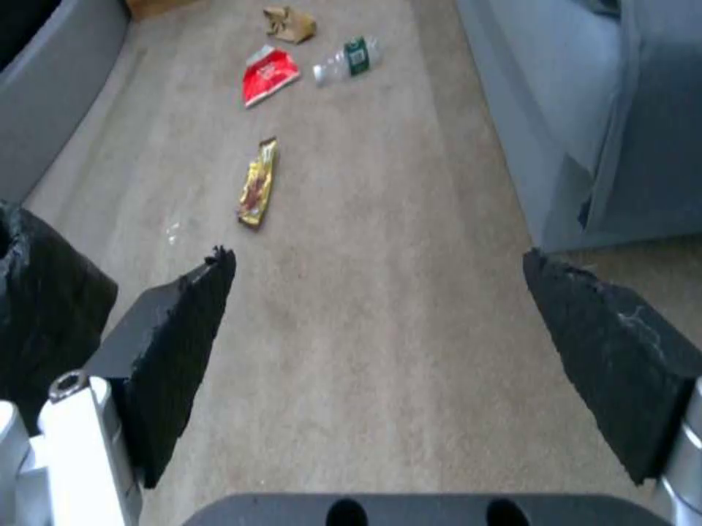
Prompt: Please verify whether the lens is less than 810 millimetres from pixel (564, 29). (yes/no)
Response: Yes.

Prompt: So how far away from us is the red packet near (268, 74) in this picture? Tell me briefly.
Response: Roughly 978 millimetres from the viewpoint.

Prompt: Find which of pixel (77, 331) and the gold-brown wrapper near (257, 182) lies farther from the camera. Tell me briefly.
Response: The gold-brown wrapper near (257, 182) sits farther back.

Prompt: The small bottle near (347, 60): more than 2000 millimetres from the lens or not? (yes/no)
Response: No.

Prompt: How long would a straight line from pixel (496, 313) to the gold-brown wrapper near (257, 182) be? Tell me briefly.
Response: I get 545 millimetres.

Prompt: From this vantage point, how far off is pixel (282, 473)? Tell me briefly.
Response: I'd say 512 millimetres.

